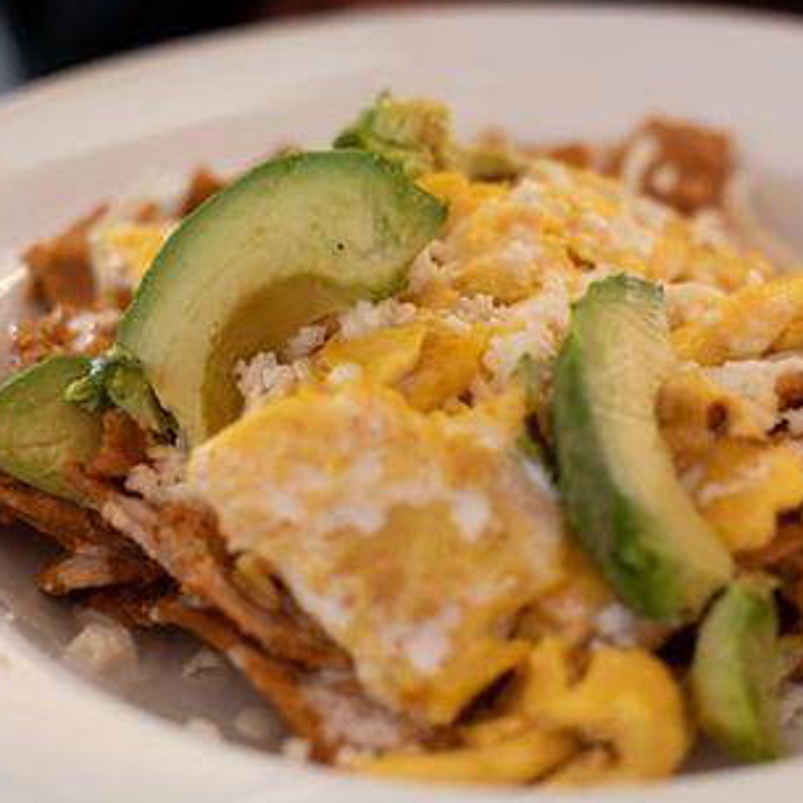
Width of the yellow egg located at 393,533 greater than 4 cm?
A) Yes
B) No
A) Yes
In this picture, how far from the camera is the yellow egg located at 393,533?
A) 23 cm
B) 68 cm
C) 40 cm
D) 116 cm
C) 40 cm
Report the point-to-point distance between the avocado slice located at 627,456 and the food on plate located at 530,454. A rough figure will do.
2 cm
